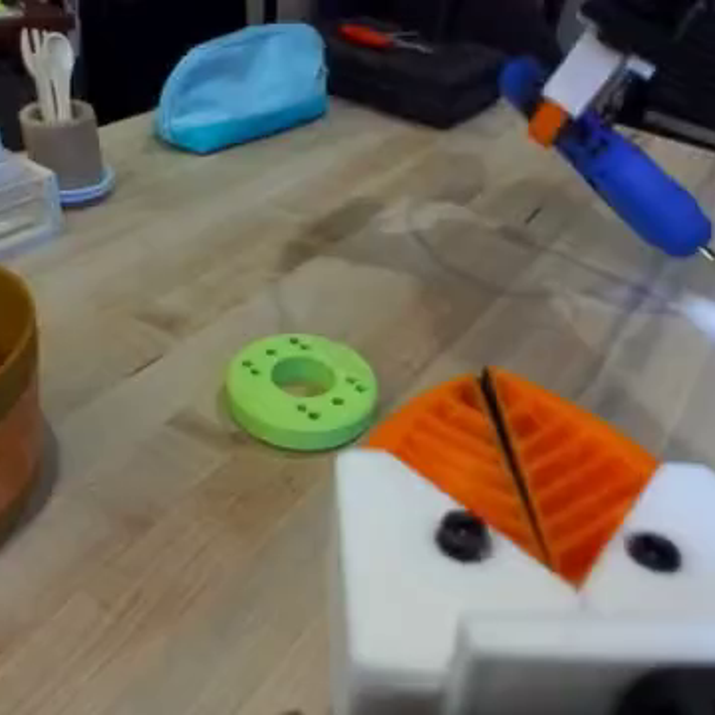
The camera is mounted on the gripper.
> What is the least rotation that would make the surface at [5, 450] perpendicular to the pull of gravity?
about 85 deg
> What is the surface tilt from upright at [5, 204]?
about 10 deg
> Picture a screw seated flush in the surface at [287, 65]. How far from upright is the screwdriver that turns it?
about 66 deg
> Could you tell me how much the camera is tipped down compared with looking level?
about 37 deg
